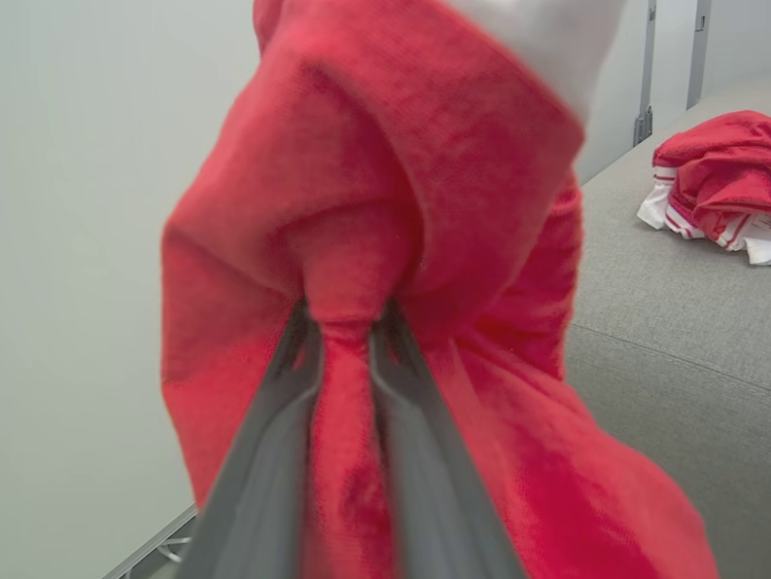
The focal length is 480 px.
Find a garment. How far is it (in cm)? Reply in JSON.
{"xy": [749, 173], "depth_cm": 43.0}
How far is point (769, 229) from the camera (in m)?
0.431
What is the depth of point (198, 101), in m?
0.554
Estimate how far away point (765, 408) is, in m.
0.348
